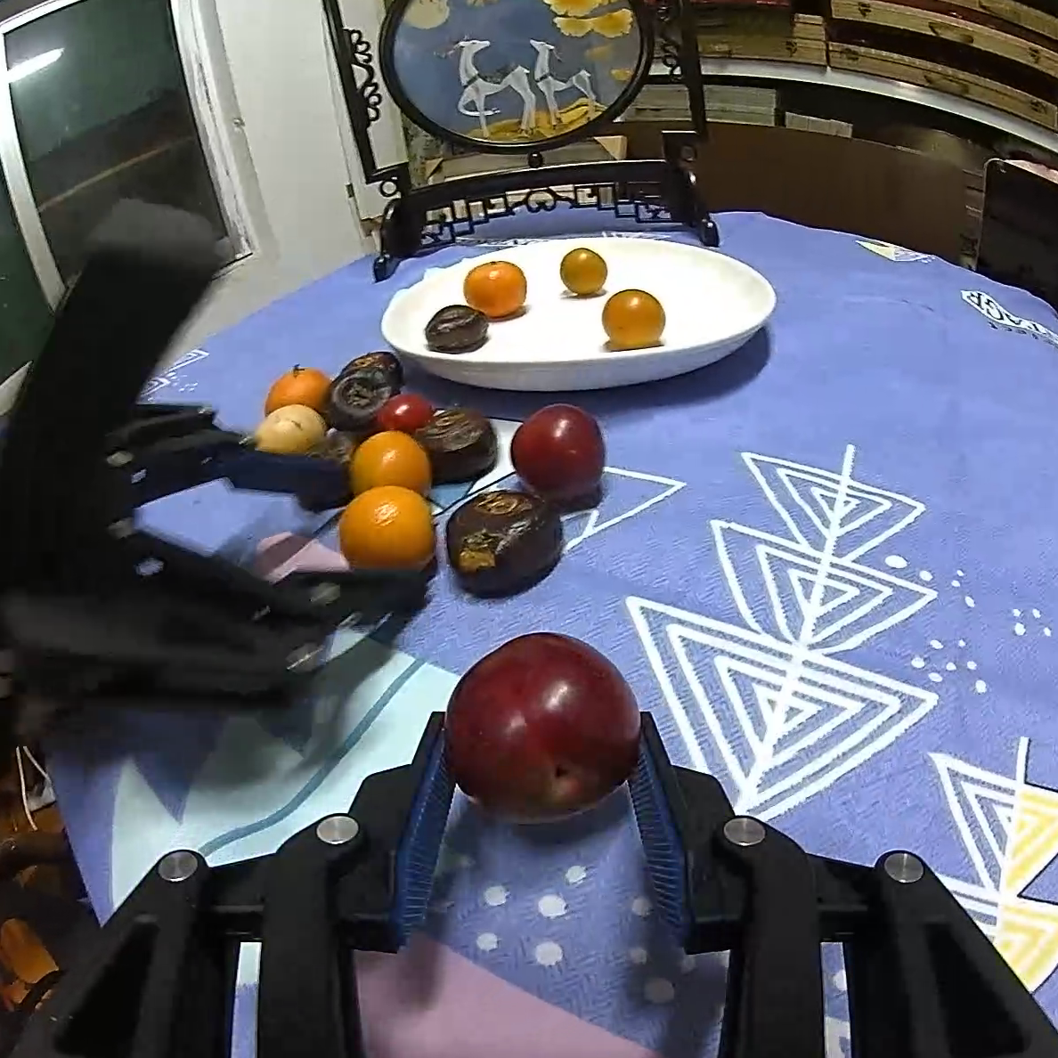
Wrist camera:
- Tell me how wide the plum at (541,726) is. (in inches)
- ~1.5 inches
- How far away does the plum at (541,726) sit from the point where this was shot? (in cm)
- ~9.7 centimetres
